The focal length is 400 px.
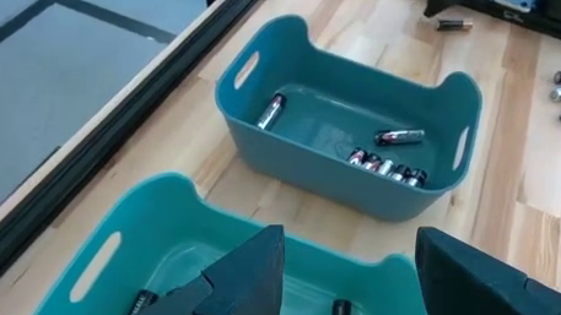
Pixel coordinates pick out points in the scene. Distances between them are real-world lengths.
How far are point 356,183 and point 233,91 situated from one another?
132 millimetres

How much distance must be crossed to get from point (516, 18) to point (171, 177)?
1.661 ft

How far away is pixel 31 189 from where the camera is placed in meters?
0.333

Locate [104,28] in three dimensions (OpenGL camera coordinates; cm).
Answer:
(-73.0, 53.8, -176.2)

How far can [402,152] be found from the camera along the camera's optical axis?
384 millimetres

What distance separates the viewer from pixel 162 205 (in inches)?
11.20

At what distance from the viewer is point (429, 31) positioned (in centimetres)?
50.6

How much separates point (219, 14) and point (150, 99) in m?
0.145

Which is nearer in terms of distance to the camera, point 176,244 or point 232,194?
point 176,244

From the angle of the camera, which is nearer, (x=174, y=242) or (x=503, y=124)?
(x=174, y=242)

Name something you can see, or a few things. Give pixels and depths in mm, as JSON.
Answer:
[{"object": "lighter teal bin", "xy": [124, 275], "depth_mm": 279}]

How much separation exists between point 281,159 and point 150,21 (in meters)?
1.689

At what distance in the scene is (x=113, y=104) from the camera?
393mm

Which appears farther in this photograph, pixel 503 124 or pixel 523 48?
pixel 523 48

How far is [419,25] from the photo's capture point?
512 millimetres

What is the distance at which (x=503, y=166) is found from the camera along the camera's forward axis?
383 mm

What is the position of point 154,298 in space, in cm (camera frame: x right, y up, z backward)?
(-9.0, -10.2, -29.0)

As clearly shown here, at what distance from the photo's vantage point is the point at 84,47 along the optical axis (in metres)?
1.691
